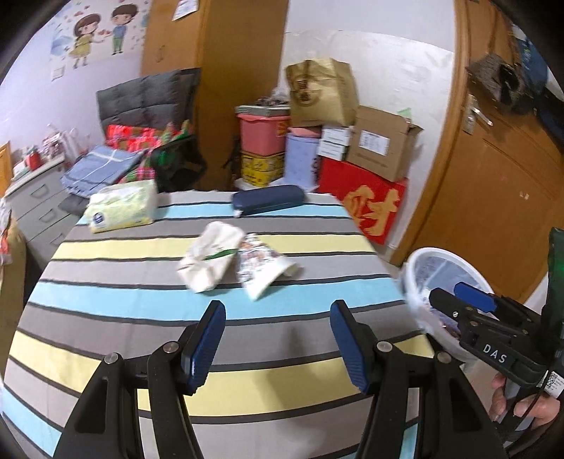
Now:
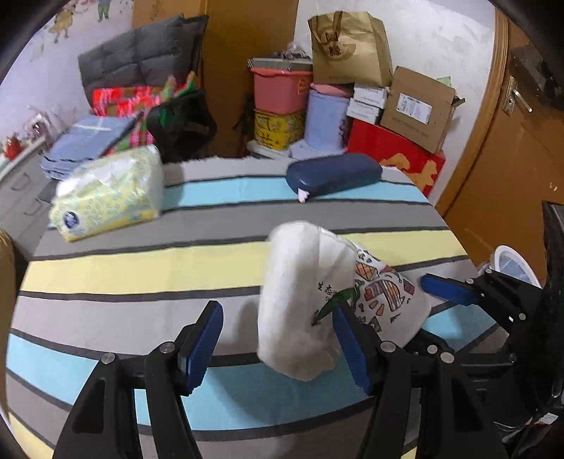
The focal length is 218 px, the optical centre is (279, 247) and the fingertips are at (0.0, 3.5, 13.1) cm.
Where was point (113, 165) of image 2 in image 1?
[128, 189]
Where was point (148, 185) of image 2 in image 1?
[147, 203]
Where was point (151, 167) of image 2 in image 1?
[149, 193]
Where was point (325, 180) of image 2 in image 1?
[254, 202]
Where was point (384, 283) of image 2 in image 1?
[262, 262]
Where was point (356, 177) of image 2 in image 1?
[281, 201]
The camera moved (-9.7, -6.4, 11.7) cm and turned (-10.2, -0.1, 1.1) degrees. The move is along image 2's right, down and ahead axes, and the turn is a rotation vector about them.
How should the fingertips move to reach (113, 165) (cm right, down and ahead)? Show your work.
Same point in image 1: (128, 189)
Lens distortion: too large to triangulate
Depth by eye ≈ 15.9 cm
Right of the camera ≈ -16.7 cm
Down from the camera ≈ -8.3 cm
From the fingertips = (right, down, depth) - fingertips = (-16.7, -8.3, 15.9) - (0.0, 3.5, 13.1) = (-16.7, -11.8, 2.8) cm
Between the fingers? no
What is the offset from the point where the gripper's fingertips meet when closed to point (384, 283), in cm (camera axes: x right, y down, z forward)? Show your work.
Same point in image 1: (262, 262)
Lens distortion: too large to triangulate
Depth by eye ≈ 13.1 cm
Right of the camera ≈ 6.9 cm
Down from the camera ≈ 2.4 cm
From the fingertips = (right, down, depth) - fingertips = (6.9, 2.4, 13.1) - (0.0, 3.5, 13.1) = (6.9, -1.1, 0.0) cm
Between the fingers? no
